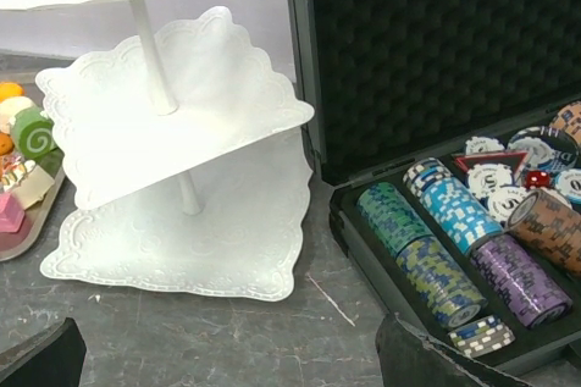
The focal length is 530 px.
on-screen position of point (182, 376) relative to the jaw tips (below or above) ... below
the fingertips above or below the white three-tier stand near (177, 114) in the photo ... below
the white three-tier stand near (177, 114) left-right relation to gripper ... left
